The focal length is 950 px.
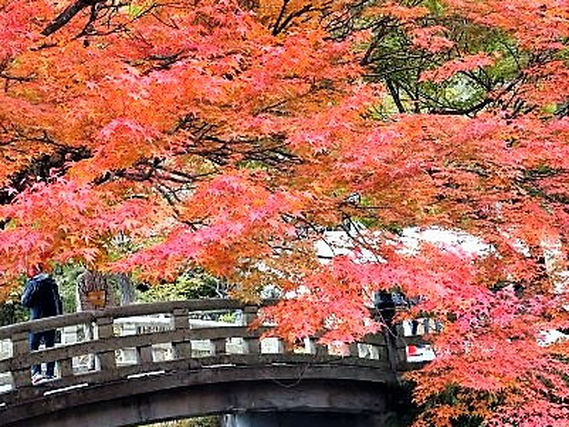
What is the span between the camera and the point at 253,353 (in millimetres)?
12305

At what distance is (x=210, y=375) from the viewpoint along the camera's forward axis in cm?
1175

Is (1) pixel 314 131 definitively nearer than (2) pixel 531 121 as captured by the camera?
Yes

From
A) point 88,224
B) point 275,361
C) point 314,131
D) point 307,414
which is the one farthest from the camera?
point 307,414

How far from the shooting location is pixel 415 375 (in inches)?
420

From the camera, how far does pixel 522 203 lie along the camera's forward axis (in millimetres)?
9637

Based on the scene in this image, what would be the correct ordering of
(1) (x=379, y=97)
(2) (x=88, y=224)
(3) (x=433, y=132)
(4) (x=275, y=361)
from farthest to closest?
(4) (x=275, y=361) > (1) (x=379, y=97) > (3) (x=433, y=132) > (2) (x=88, y=224)

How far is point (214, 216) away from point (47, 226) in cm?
114

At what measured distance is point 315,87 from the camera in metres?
8.77

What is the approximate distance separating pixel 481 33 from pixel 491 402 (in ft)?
14.1

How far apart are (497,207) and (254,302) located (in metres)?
2.72

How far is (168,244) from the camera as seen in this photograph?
6467mm

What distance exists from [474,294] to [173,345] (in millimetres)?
4714

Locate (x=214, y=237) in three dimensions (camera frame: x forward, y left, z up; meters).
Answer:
(6.31, 0.46, -0.16)

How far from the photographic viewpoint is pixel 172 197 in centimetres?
800

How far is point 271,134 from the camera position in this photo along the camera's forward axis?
776cm

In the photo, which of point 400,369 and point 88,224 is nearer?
point 88,224

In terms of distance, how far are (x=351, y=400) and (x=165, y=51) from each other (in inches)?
272

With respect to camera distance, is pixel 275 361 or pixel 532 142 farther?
pixel 275 361

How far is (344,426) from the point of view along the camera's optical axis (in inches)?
562

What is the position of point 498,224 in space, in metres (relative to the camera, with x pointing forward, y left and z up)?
(9.43, -2.11, -0.11)

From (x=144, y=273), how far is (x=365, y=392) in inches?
290

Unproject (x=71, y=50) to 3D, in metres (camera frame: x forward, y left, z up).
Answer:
(7.13, 1.59, 1.21)
